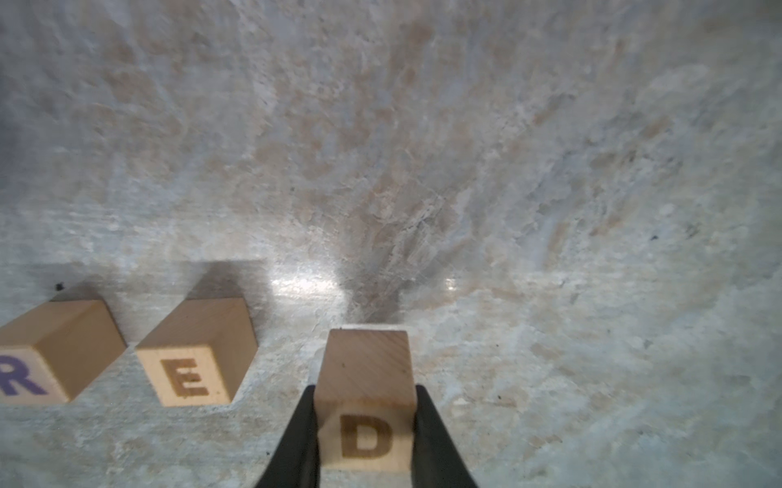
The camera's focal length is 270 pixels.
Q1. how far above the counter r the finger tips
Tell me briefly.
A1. The tool tip's height over the counter is 4.0 centimetres.

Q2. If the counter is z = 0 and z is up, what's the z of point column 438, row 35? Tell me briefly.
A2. Relative to the counter, the height of point column 438, row 35 is 0.0 centimetres.

